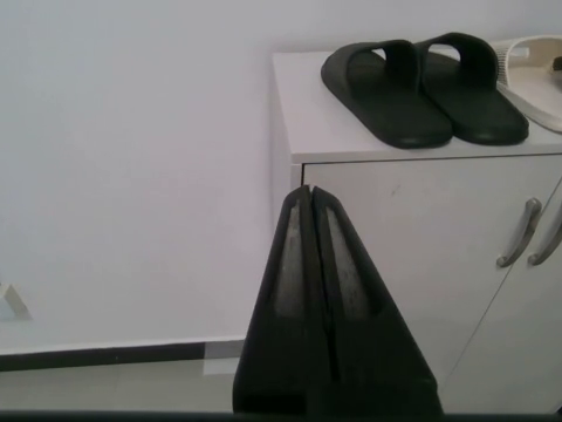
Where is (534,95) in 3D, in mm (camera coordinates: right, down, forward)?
(192, -87, 290)

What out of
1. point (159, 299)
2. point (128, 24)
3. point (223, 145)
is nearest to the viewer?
point (128, 24)

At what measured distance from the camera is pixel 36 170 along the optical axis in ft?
1.50

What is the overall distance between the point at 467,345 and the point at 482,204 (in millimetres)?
203

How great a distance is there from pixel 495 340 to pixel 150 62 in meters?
0.47

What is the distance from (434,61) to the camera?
33.3 cm

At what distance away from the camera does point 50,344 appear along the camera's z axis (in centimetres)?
66.8

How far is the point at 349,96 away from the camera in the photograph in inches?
10.95

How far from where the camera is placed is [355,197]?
0.844 ft

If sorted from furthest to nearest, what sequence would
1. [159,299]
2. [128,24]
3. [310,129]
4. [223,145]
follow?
[159,299] → [223,145] → [128,24] → [310,129]

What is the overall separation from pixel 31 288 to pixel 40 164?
0.773 feet

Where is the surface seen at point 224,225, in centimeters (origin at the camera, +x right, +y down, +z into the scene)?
(-8.0, 2.0, 53.7)

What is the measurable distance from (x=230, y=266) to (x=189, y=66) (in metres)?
0.30

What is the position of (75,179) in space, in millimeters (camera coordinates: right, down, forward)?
(-254, -38, 471)

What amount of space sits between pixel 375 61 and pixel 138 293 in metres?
0.49

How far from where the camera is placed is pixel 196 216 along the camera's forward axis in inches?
20.57

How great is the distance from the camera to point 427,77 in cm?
30.5

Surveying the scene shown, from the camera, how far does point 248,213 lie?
527 millimetres

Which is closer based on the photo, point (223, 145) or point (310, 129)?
point (310, 129)

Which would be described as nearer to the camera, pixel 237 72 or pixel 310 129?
pixel 310 129

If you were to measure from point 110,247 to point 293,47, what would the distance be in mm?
367

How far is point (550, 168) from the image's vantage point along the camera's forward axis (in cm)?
26.5

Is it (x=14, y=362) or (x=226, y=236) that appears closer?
(x=226, y=236)
